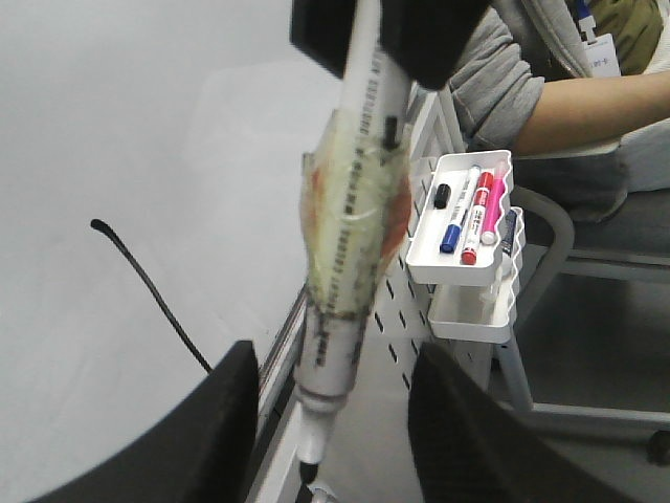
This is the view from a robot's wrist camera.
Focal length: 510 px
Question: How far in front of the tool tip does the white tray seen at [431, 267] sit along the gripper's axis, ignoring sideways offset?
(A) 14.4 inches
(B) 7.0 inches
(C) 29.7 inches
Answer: A

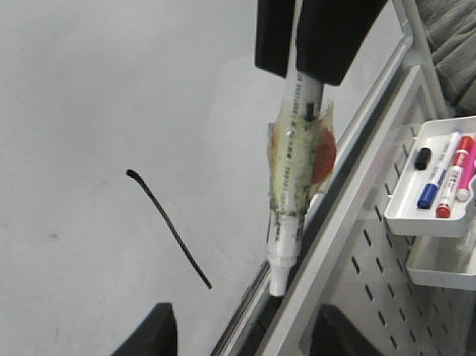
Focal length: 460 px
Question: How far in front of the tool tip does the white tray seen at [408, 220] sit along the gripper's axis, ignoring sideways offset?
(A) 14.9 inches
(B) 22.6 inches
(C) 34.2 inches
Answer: A

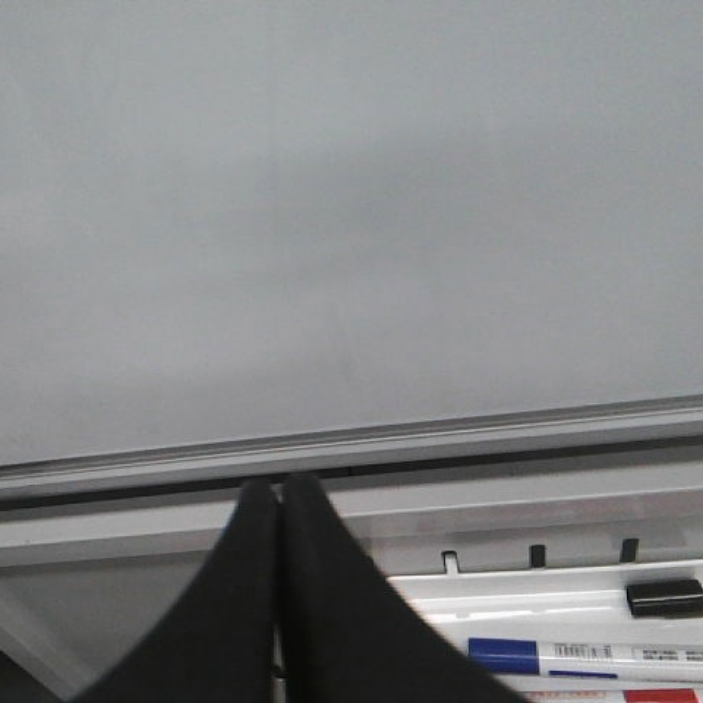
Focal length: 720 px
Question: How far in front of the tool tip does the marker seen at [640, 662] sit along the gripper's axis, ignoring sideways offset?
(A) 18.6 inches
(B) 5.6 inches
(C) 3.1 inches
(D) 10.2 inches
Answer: B

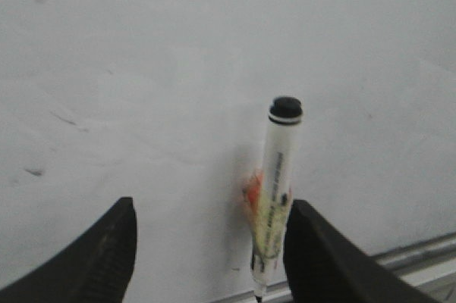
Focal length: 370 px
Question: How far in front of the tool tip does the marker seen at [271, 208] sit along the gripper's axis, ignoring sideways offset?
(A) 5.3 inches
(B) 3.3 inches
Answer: B

